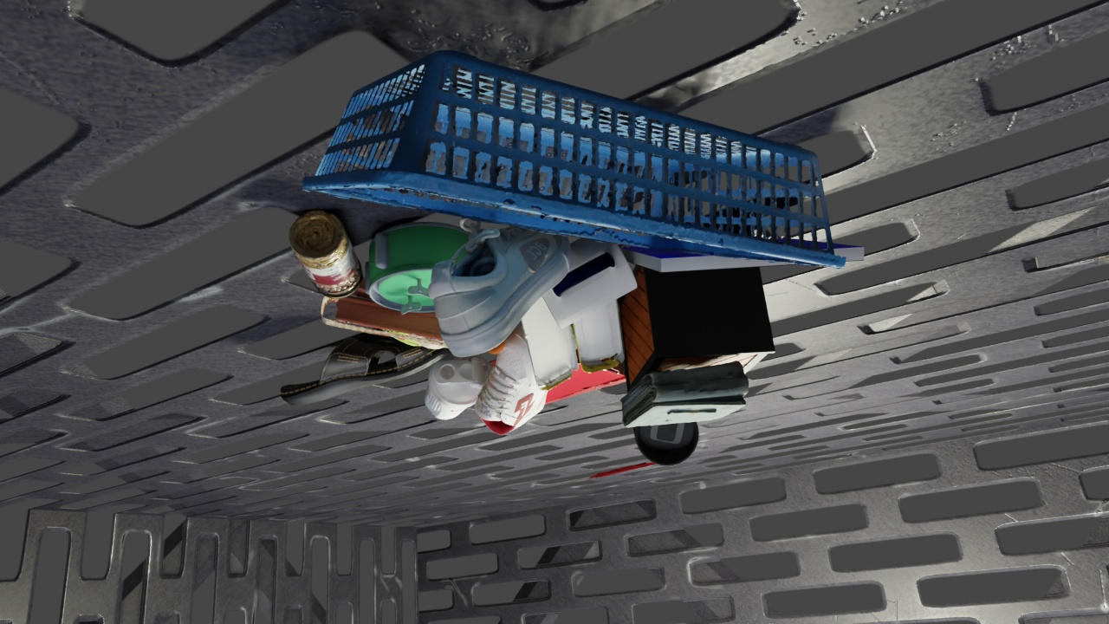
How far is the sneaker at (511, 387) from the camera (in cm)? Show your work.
Edge pixels: (523, 330), (483, 422)
Physical size across the view ≈ 14.5 cm
Size in pixels = √((523 − 483)² + (422 − 330)²) = 100 px
Focal length ≈ 800 px
Depth = focal length × physical size / size in pixels = 800 × 14.5 / 100 = 116.0 cm
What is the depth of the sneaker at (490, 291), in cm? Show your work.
Edge pixels: (440, 332), (567, 238)
Physical size across the view ≈ 15.2 cm
Size in pixels = √((567 − 440)² + (332 − 238)²) = 158 px
Depth = focal length × physical size / size in pixels = 800 × 15.2 / 158 = 77.0 cm
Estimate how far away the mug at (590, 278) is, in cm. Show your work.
Edge pixels: (542, 298), (624, 255)
Physical size across the view ≈ 10.0 cm
Size in pixels = √((624 − 542)² + (298 − 255)²) = 93 px
Depth = focal length × physical size / size in pixels = 800 × 10.0 / 93 = 86.0 cm
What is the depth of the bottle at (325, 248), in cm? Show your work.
Edge pixels: (306, 212), (348, 295)
Physical size across the view ≈ 9.8 cm
Size in pixels = √((348 − 306)² + (295 − 212)²) = 93 px
Depth = focal length × physical size / size in pixels = 800 × 9.8 / 93 = 84.3 cm
